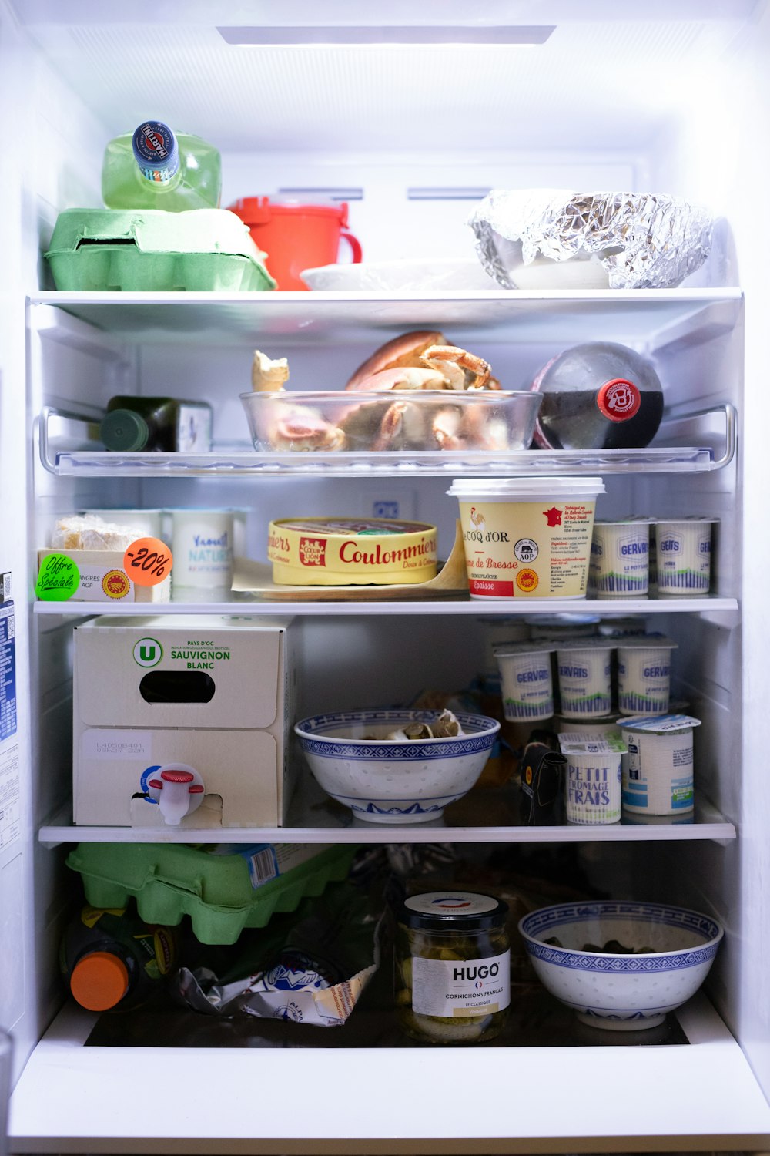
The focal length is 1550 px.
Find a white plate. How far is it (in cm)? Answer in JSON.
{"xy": [400, 275], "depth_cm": 138.4}
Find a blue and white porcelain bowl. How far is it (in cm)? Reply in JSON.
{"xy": [393, 761], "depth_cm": 129.7}
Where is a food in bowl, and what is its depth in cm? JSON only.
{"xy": [393, 404], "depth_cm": 131.7}
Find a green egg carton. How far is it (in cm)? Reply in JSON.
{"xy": [207, 880], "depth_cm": 133.9}
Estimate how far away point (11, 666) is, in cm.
126.1
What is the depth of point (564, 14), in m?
1.228
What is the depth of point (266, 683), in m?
1.320
